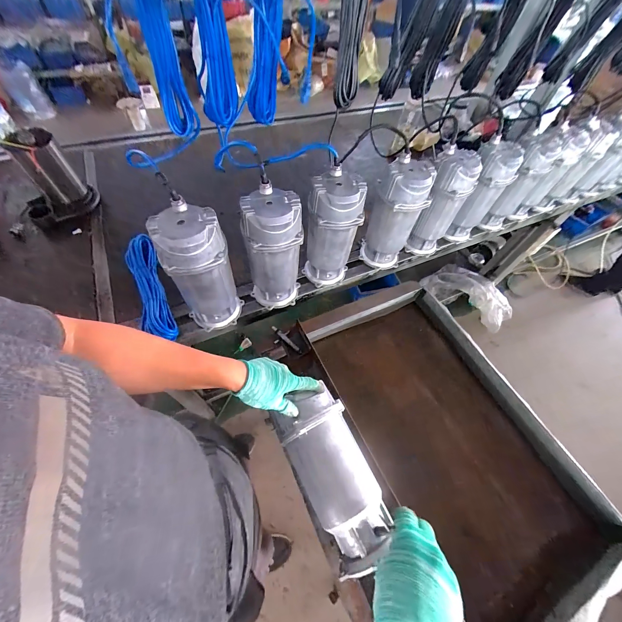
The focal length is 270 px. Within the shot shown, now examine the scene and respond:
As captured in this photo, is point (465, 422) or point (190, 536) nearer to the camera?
point (190, 536)

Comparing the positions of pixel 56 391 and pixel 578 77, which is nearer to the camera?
pixel 56 391

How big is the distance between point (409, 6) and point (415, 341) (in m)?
0.829

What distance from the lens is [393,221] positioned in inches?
28.00

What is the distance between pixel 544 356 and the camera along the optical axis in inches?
69.15

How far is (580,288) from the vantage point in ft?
6.363

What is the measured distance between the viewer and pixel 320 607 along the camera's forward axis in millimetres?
1019

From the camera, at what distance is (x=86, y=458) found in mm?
202

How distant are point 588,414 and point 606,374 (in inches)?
13.13

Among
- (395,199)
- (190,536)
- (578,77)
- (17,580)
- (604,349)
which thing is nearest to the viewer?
(17,580)

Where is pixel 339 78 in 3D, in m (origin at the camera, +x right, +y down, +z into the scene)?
(0.070, -0.581, 0.673)

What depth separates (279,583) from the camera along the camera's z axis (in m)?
1.082

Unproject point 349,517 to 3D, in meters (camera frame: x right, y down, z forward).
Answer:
(0.062, 0.333, 0.435)

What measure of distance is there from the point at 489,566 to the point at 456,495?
0.130 m

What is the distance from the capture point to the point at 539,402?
1.636 m

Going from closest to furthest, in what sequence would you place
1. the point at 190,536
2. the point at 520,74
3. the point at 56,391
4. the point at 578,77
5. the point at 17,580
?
the point at 17,580 → the point at 56,391 → the point at 190,536 → the point at 520,74 → the point at 578,77

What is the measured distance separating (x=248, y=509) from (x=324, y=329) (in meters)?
0.455

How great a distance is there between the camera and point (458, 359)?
76.5cm

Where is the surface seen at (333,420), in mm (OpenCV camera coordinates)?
(42, 202, 498)

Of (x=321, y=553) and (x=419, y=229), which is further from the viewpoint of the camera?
(x=321, y=553)

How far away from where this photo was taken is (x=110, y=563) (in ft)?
0.615

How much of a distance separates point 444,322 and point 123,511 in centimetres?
80.9

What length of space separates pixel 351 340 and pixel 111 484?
69.8cm
